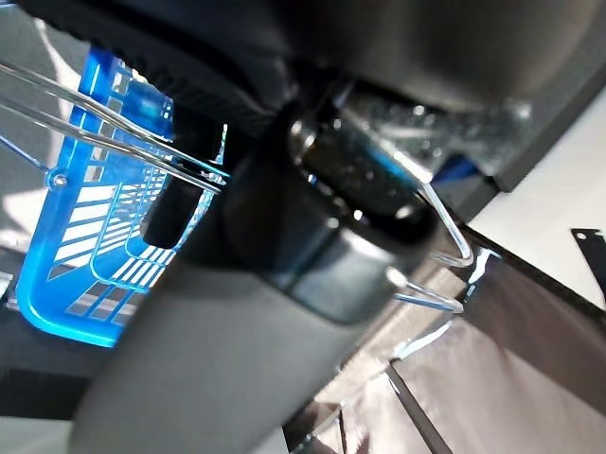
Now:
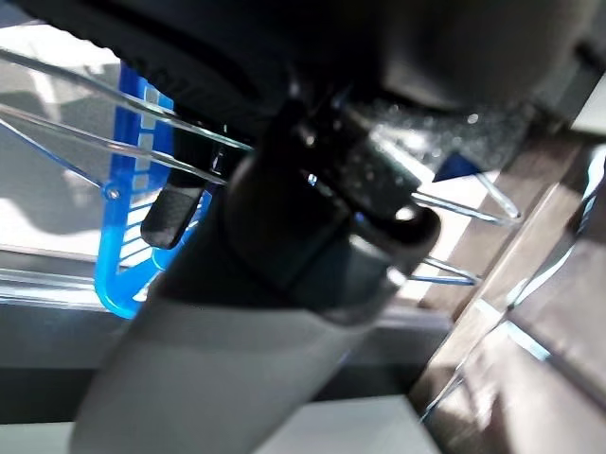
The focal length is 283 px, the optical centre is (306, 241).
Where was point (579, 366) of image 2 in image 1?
[433, 427]
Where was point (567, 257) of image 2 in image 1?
[446, 329]
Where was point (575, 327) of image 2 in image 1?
[437, 391]
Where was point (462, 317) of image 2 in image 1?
[349, 363]
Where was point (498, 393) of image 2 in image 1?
[366, 438]
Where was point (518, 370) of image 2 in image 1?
[386, 419]
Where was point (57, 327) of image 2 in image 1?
out of view
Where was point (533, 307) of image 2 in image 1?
[409, 367]
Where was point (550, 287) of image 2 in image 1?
[426, 351]
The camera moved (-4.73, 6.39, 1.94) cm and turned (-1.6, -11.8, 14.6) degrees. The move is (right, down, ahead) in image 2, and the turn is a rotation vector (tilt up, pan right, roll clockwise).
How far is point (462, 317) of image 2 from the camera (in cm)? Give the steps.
In image 1: (349, 363)
Lens distortion: small
Corrected for the turn = (349, 363) rotated by (1.6, 11.8, -14.6) degrees = (441, 338)
Disparity in x = 441 - 462 = -21 px
Pixels from centre = 441 - 306 = 135 px
Depth = (focal length · move right - pixels from centre · move ahead) / disparity = (283 · (-4.73) - 135 · 1.94) / (-21) = (-1338.59 - 261.9) / (-21) = -1600.49 / (-21) = 76.2 cm
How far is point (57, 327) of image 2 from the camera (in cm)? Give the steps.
In image 1: out of view, so can't triangulate
Depth ≈ 43.4 cm
